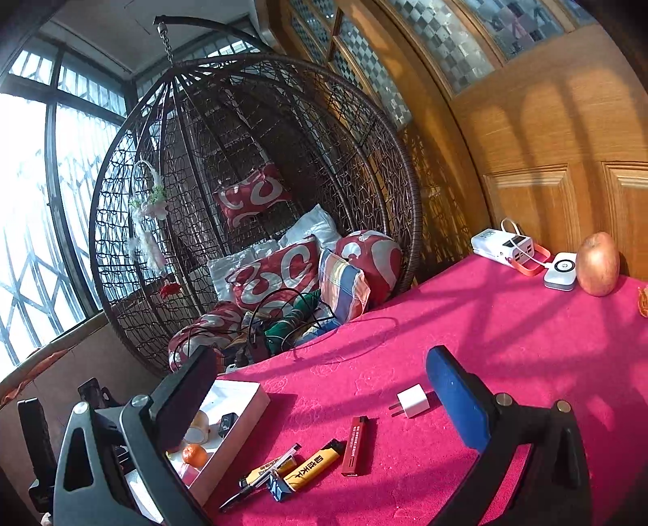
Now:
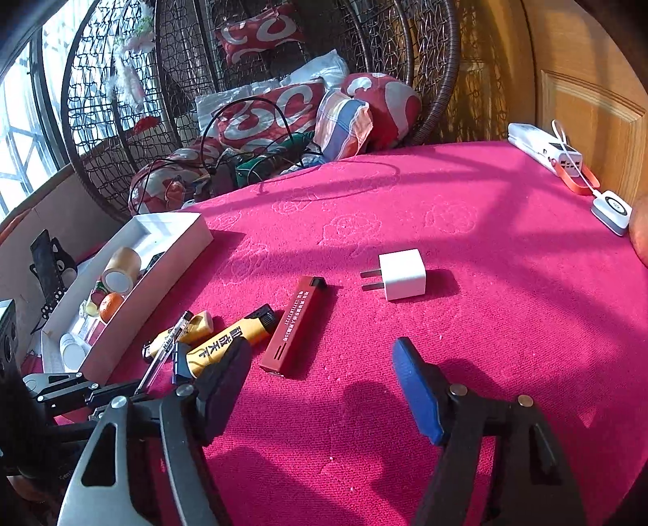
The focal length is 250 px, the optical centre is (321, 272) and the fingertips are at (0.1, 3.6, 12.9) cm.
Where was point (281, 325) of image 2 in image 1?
[348, 448]
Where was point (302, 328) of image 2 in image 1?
[361, 446]
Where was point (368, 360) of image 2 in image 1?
[405, 453]
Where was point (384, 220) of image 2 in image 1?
[396, 366]
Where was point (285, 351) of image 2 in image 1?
[355, 461]
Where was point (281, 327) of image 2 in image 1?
[348, 449]
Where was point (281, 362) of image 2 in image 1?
[354, 467]
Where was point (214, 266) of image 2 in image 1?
[280, 420]
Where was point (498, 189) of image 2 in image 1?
[472, 308]
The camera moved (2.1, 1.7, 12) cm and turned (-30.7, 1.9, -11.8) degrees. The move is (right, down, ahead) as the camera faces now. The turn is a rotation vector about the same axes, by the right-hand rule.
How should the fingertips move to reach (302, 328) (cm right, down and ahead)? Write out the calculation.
In image 1: (361, 446)
Lens distortion: too large to triangulate
Depth ~ 16.3 cm
Right of the camera = (x - centre x) * depth / focal length = (302 - 321) * 16.3 / 250 = -1.2 cm
Down from the camera = (y - centre y) * depth / focal length = (328 - 272) * 16.3 / 250 = 3.7 cm
Offset = (right, down, depth) - fingertips = (-1.2, 3.7, 16.3) - (0.1, 3.6, 12.9) = (-1.3, 0.1, 3.4) cm
Is that point where the fingertips would close? no
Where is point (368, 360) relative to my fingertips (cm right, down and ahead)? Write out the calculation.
In image 1: (405, 453)
Lens distortion: too large to triangulate
Depth ~ 14.4 cm
Right of the camera ~ 2.8 cm
Down from the camera ~ 5.4 cm
Offset = (right, down, depth) - fingertips = (2.8, 5.4, 14.4) - (0.1, 3.6, 12.9) = (2.7, 1.8, 1.5) cm
Is that point where the fingertips would close? no
